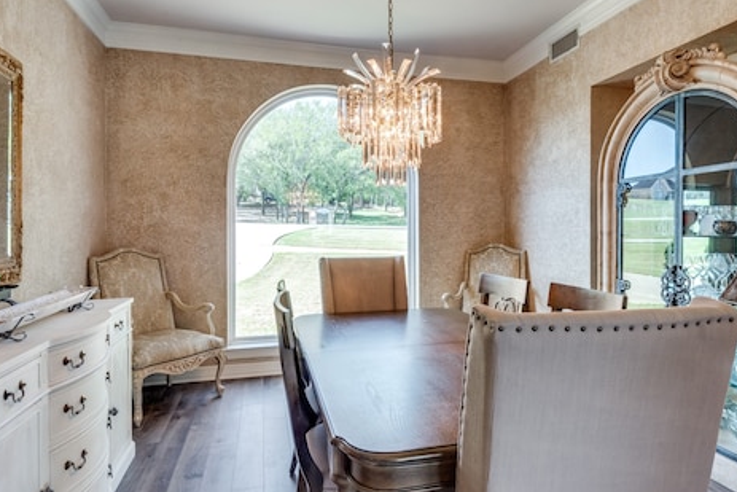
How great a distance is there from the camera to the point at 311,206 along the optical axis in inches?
166

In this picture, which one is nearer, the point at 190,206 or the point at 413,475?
the point at 413,475

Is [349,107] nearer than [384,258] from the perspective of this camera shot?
Yes

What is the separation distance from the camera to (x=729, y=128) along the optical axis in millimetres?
2200

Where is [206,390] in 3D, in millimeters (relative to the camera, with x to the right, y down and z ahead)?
(-1255, 1122, 3638)

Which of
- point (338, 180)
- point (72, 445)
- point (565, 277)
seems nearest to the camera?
point (72, 445)

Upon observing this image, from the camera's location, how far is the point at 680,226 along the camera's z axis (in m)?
2.47

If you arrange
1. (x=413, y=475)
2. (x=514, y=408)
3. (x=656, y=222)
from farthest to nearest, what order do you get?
(x=656, y=222) > (x=413, y=475) > (x=514, y=408)

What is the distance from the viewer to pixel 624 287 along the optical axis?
2.89m

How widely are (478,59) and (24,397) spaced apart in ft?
13.5

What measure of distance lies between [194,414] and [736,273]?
3.32 m

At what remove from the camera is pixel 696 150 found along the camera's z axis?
7.79 ft

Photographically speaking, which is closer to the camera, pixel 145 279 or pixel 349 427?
pixel 349 427

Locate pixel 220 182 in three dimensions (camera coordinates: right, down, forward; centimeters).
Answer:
(-123, -54, 388)

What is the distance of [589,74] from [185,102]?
313 centimetres

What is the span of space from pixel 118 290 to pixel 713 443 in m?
3.56

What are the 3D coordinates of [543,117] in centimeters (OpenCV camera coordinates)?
(149, -110, 381)

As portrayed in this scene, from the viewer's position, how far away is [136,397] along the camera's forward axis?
3.06 metres

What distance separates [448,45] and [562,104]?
1.10m

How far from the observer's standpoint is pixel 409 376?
1.63m

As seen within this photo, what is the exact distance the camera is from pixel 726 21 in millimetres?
2219

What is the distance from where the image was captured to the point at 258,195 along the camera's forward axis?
4092 mm

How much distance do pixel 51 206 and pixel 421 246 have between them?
9.22 feet
